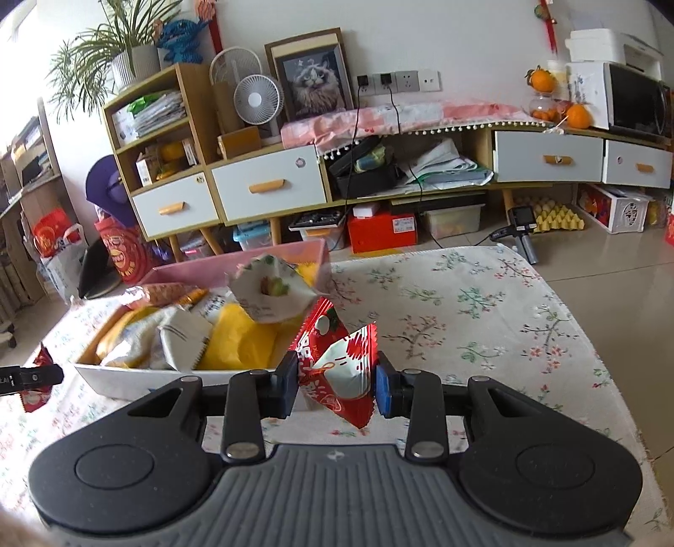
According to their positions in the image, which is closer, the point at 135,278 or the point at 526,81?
the point at 526,81

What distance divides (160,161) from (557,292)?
1442 millimetres

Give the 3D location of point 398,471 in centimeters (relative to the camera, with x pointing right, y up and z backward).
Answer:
(1.2, -3.4, -5.0)

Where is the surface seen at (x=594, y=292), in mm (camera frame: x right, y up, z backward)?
(739, -18, -664)

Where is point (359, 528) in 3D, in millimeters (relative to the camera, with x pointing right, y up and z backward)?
(4, -37, -37)

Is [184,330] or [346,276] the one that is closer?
[184,330]

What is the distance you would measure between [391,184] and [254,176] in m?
0.437

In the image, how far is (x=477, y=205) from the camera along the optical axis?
95.7 cm

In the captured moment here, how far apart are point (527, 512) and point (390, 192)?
3.169 ft

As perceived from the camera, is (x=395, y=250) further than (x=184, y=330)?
Yes

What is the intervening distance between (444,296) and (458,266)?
5.9 cm

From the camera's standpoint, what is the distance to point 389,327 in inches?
10.85

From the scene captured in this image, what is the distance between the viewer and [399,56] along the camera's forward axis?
0.912 m

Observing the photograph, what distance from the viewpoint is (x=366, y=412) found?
122mm

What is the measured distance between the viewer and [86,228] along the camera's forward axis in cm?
139.3

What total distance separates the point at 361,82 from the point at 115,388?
1.156 metres

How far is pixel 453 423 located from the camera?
0.589 feet

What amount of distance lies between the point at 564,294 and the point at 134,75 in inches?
61.63

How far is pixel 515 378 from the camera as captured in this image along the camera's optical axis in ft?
0.645

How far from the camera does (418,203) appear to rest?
3.148 feet

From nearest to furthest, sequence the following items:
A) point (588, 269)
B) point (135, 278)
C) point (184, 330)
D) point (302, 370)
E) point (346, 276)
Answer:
point (302, 370)
point (184, 330)
point (346, 276)
point (588, 269)
point (135, 278)

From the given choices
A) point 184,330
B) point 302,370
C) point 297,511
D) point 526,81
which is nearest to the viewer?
point 297,511

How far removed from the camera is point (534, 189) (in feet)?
3.294
